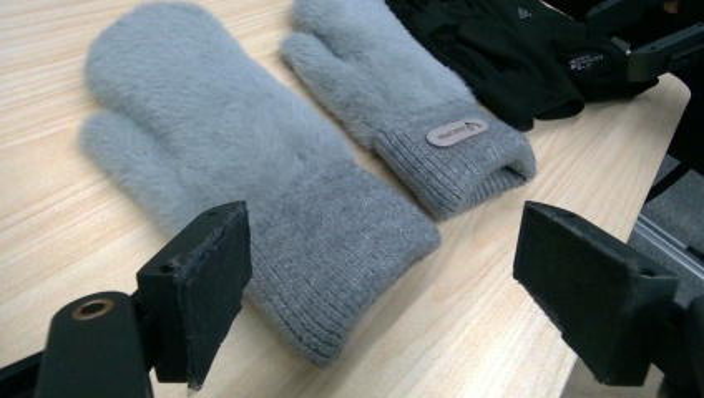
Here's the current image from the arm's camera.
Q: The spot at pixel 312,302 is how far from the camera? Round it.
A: Close to 0.13 m.
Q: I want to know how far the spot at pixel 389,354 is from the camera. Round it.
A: The depth is 0.15 m.
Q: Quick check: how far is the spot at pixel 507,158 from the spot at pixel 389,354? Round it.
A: About 0.11 m, straight-line.
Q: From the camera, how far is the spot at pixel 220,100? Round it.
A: The depth is 0.18 m.
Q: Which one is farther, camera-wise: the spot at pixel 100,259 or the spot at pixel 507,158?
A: Farther: the spot at pixel 507,158
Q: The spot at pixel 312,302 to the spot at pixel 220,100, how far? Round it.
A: approx 0.11 m
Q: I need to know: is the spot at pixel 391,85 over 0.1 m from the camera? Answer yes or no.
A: Yes.
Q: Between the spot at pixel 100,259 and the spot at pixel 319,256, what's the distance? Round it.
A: My estimate is 0.10 m.
